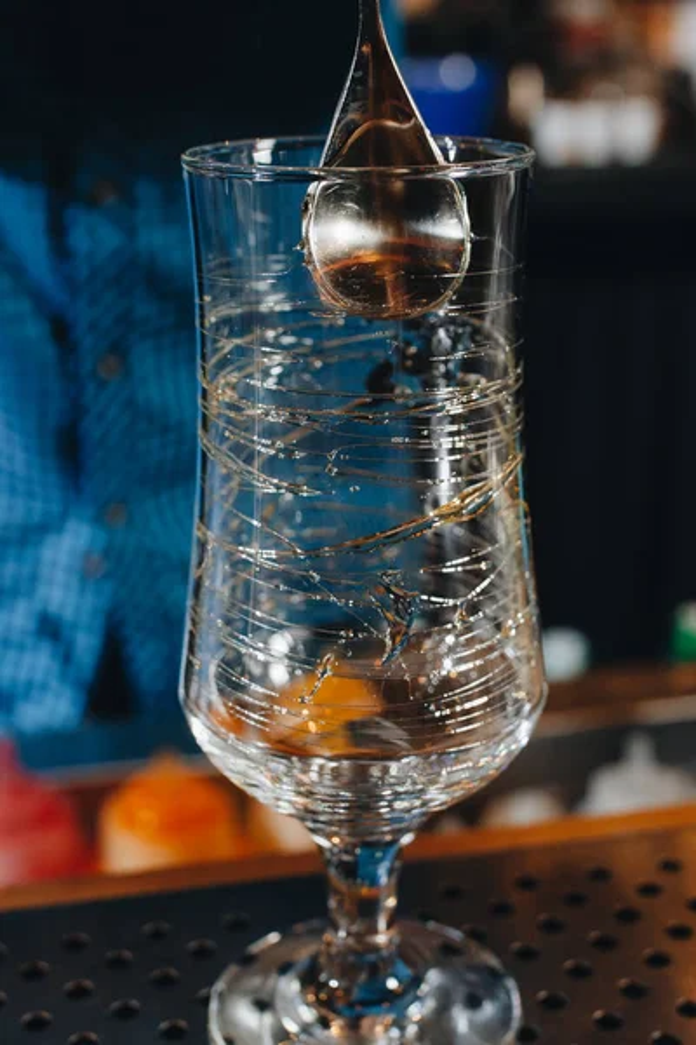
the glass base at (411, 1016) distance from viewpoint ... 46.4 cm.
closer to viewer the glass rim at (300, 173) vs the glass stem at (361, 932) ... The glass rim.
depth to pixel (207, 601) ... 44.3 cm.
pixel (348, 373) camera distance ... 44.9 cm.
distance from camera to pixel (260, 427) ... 42.5 cm.
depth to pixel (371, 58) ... 42.6 cm.
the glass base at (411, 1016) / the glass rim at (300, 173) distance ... 19.0 cm.
